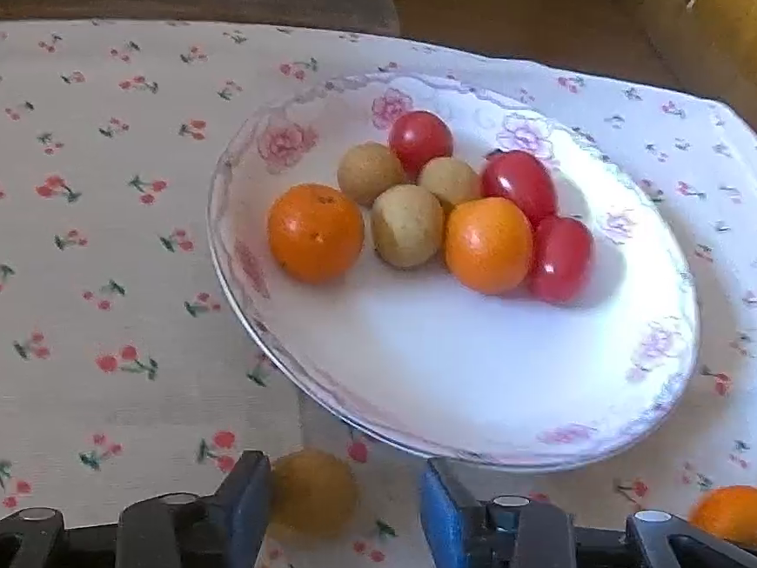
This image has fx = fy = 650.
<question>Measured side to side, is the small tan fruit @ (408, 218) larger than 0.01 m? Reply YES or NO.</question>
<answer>YES</answer>
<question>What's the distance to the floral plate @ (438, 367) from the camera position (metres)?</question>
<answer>approx. 0.225 m</answer>
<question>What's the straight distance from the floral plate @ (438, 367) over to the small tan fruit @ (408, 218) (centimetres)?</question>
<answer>approx. 5.4 cm</answer>
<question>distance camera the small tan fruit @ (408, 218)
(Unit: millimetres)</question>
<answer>approx. 230 mm</answer>
